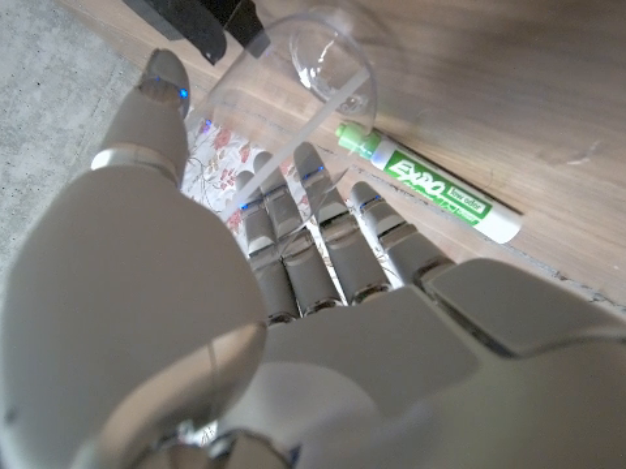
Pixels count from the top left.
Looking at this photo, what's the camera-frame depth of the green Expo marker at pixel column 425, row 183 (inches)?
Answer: That's 7.6 in.
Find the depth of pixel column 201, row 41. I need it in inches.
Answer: The depth is 4.4 in.
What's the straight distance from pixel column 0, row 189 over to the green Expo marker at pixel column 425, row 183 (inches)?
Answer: Best guess: 33.0 in.
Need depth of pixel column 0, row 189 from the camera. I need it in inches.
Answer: 21.5 in or so.
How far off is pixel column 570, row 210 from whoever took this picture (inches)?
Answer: Roughly 6.1 in from the viewpoint.
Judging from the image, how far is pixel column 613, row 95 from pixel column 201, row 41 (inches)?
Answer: 5.1 in
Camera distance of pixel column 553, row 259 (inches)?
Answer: The camera is 9.1 in from pixel column 553, row 259.
